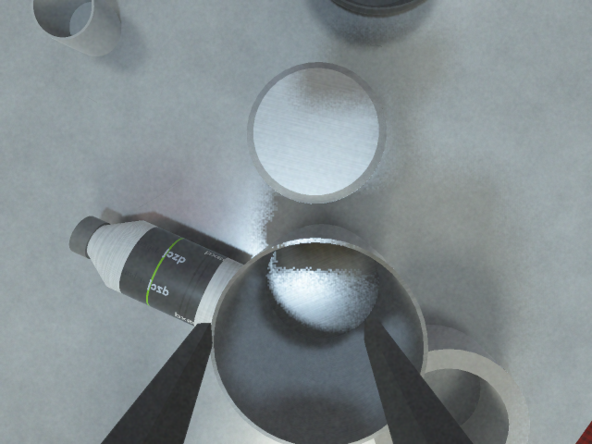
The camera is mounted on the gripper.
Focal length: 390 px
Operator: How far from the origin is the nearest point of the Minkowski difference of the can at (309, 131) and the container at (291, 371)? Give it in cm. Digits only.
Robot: 1.5
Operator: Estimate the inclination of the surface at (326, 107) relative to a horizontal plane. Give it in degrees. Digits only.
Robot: 0
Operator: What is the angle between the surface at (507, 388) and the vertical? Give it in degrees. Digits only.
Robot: 90
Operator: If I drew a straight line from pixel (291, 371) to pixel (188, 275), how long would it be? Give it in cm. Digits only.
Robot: 9.3
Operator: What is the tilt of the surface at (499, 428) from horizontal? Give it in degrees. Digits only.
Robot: 90
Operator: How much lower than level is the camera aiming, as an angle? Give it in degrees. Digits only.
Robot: 84
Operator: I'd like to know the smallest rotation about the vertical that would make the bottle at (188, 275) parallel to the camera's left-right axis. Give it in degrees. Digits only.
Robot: 23
